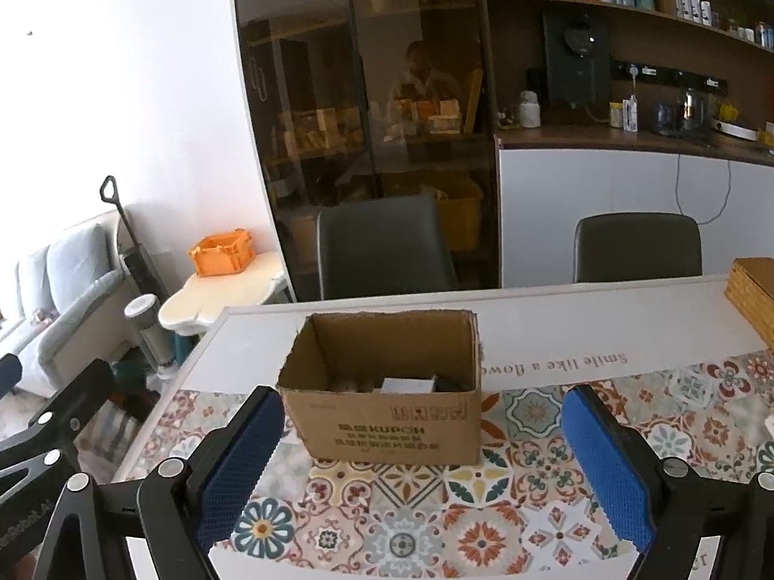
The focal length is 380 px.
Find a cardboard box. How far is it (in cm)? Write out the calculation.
Pixel: (411, 345)
Endpoints: (377, 313), (380, 462)
Apparent span = √((380 − 377)² + (462 − 313)²) = 149 px
Physical span ≈ 20.3 cm
Depth = focal length × physical span / apparent span = 380 × 20.3 / 149 = 51.8 cm
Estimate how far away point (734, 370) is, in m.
0.493
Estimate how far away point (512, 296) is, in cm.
79.0
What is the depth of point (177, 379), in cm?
64.0
